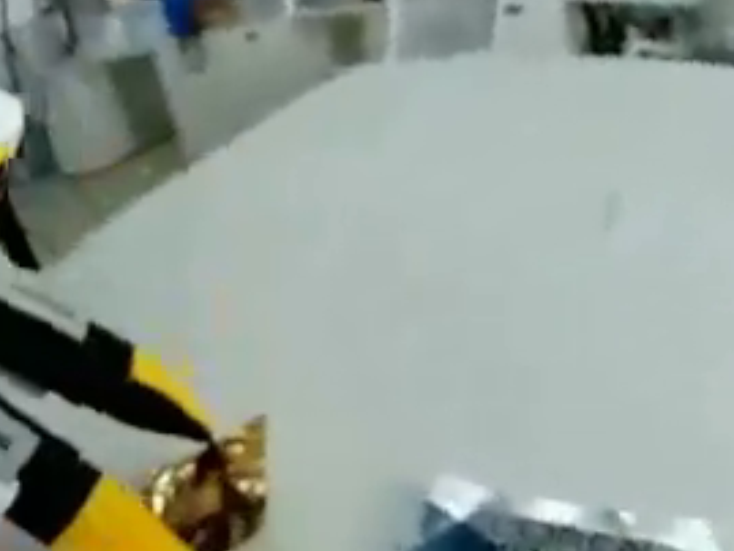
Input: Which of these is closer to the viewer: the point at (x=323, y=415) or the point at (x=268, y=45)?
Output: The point at (x=323, y=415)
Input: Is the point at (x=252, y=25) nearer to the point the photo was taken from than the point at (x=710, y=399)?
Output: No
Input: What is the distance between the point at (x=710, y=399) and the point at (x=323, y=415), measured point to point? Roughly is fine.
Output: 18 cm
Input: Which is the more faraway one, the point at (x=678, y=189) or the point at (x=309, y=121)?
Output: The point at (x=309, y=121)
